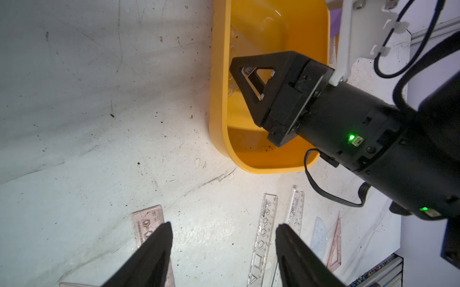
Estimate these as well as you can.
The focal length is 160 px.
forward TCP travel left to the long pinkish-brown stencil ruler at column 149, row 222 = 6.2cm
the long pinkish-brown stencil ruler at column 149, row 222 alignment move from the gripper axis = left: 8.6cm, down: 7.0cm
